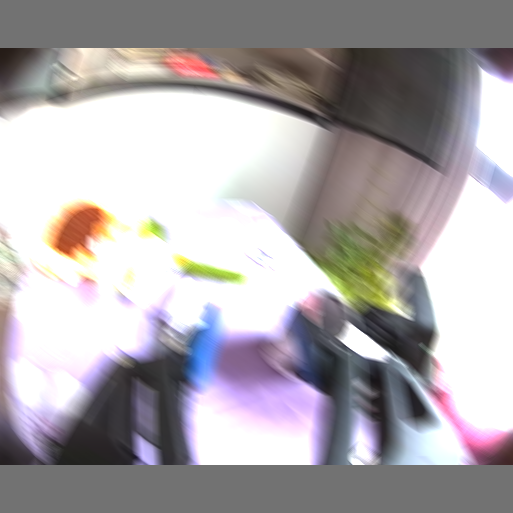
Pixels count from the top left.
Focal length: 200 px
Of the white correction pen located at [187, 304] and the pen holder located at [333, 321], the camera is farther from the white correction pen.
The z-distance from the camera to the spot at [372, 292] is 63.1 centimetres.
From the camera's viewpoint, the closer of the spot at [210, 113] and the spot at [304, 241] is the spot at [210, 113].
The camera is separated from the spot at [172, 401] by 4.5 centimetres.
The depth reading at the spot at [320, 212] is 88.6 centimetres.
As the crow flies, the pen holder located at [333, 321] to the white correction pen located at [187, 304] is 17.3 centimetres.
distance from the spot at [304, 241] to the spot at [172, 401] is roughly 100.4 centimetres
